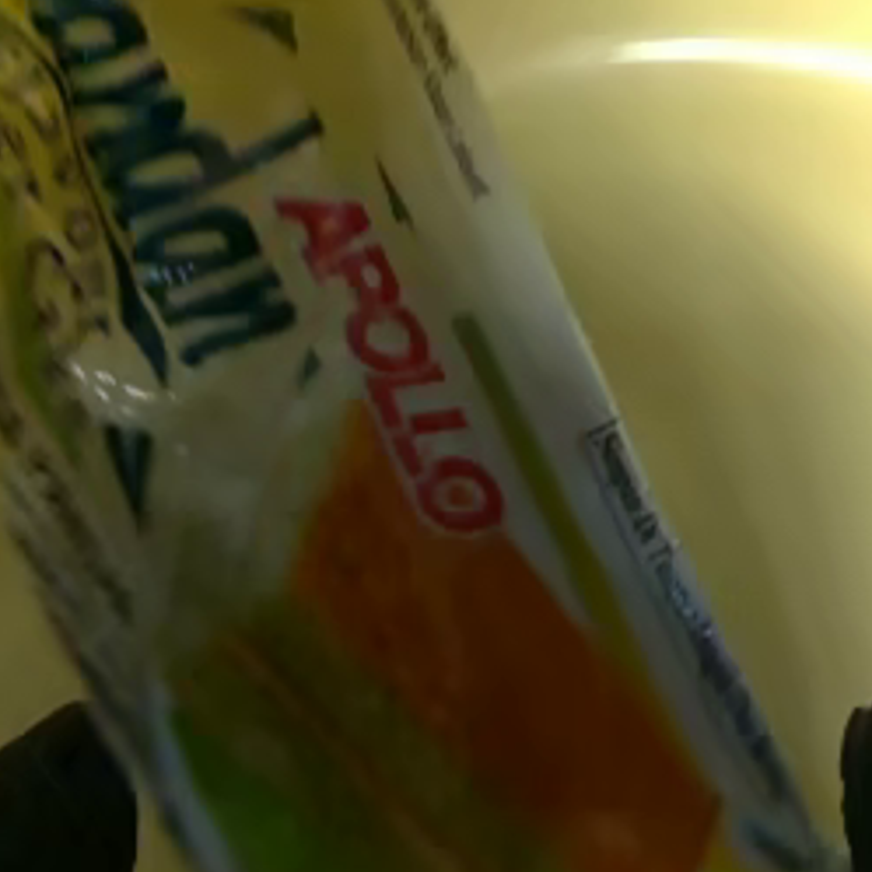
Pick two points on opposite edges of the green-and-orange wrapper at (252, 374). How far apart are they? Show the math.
True span: about 4.6 cm
Endpoints: (4, 488), (536, 246)
Span in the image = sqrt((536 - 4)^2 + (488 - 246)^2) = 584 px
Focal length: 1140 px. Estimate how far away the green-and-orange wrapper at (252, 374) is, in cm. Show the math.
Depth = focal length * true span / span in the image = 1140 * 4.6 / 584 = 9.0 cm
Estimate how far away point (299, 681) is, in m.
0.09
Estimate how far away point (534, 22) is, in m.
0.11
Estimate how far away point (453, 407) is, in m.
0.09
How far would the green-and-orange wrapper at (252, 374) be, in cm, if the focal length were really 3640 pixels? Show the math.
Depth = focal length * true span / span in the image = 3640 * 4.6 / 584 = 28.7 cm
